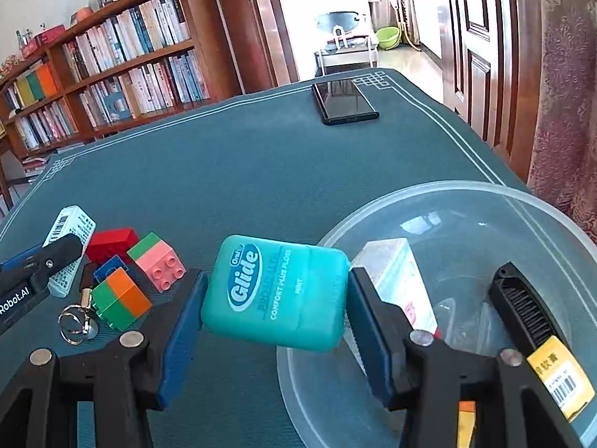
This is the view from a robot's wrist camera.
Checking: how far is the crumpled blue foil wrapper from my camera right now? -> I can't spot any crumpled blue foil wrapper.
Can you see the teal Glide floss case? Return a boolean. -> true
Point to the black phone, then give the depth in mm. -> (345, 102), 450 millimeters
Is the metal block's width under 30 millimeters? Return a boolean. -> I'd need a view that shows the metal block, and this one doesn't.
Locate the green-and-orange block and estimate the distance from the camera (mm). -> (121, 300), 224 millimeters
